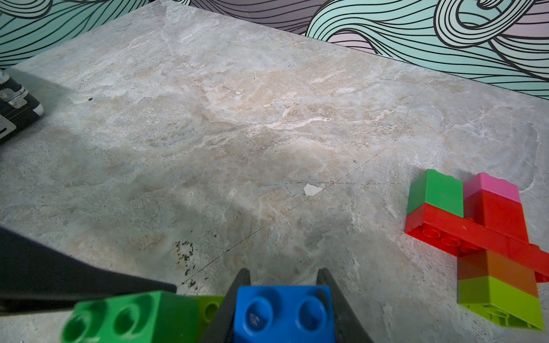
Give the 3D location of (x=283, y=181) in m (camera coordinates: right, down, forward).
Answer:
(0.005, 0.012, 0.216)

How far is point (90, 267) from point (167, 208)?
126 mm

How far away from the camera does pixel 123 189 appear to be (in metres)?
0.20

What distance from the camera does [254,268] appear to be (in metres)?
0.17

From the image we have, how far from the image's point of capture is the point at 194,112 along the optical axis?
26.9 cm

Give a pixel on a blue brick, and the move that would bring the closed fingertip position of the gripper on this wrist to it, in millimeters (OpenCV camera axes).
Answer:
(284,315), offset (1, -9, -36)

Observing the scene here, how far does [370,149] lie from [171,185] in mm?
238

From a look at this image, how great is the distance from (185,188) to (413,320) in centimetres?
23.6

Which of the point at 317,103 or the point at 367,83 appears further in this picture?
the point at 367,83

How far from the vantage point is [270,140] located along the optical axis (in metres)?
0.25

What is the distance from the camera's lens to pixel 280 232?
18.7 cm

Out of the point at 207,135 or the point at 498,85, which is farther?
the point at 498,85

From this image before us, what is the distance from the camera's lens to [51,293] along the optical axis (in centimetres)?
6.3

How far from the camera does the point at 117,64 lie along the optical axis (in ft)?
1.05

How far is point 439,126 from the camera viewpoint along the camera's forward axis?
0.27 m

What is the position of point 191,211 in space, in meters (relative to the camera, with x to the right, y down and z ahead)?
(-0.090, 0.040, 0.195)

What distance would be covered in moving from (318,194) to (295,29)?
1.286 feet

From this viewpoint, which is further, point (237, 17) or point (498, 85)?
point (237, 17)
